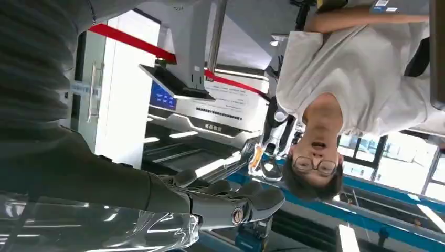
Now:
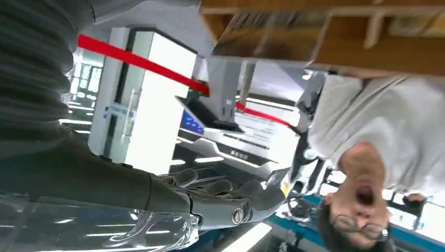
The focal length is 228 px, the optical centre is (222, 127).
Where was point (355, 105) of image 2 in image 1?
[317, 59]
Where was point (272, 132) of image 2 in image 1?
[243, 102]
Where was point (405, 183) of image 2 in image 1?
[361, 128]
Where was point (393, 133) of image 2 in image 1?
[350, 82]
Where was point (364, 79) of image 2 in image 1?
[325, 33]
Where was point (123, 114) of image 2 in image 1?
[86, 93]
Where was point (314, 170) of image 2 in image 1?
[284, 132]
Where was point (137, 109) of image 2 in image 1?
[102, 87]
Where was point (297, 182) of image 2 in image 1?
[269, 144]
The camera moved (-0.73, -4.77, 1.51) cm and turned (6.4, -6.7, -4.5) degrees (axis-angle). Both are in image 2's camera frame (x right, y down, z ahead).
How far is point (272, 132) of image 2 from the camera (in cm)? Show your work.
In image 1: (243, 102)
Lens distortion: small
Corrected for the turn = (243, 102) rotated by (-6.4, 6.7, 4.5) degrees = (271, 130)
Parallax in y = 130 - 132 = -2 px, too small to triangulate
Depth ≈ 723.0 cm
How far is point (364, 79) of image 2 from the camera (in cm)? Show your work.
In image 1: (325, 33)
Lens distortion: small
Corrected for the turn = (325, 33) rotated by (-6.4, 6.7, 4.5) degrees = (361, 66)
Parallax in y = 66 - 79 = -13 px
Pixels from centre = 66 - 127 = -61 px
Depth = (focal length × move down - pixels from centre × move ahead) / parallax = (228 × (-4.77) - (-61) × 1.51) / (-13) = (-1087.56 - (-92.11)) / (-13) = -995.45 / (-13) = 76.6 cm
